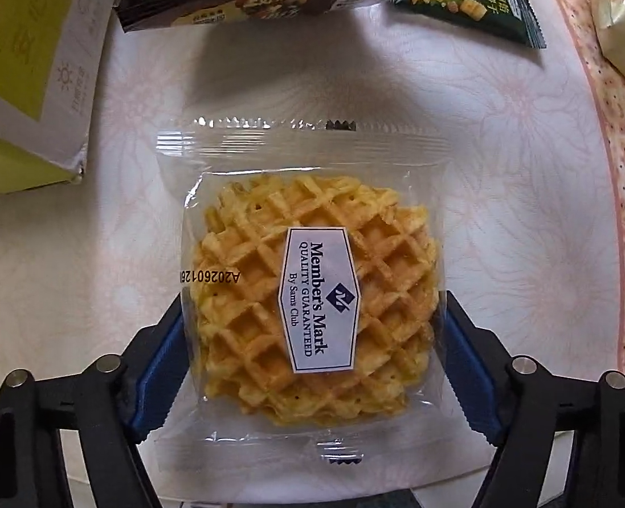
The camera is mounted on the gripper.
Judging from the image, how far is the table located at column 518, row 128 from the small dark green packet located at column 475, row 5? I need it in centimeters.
around 6.5 cm
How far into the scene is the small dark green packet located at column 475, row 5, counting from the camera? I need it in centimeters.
around 12.4 cm
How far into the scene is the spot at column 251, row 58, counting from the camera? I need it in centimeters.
around 11.9 cm
